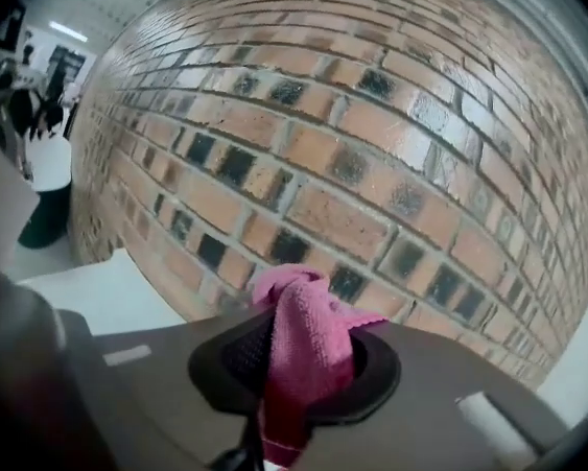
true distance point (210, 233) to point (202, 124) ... 171mm
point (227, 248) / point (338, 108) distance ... 227mm
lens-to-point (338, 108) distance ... 151mm
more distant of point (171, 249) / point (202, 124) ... point (171, 249)
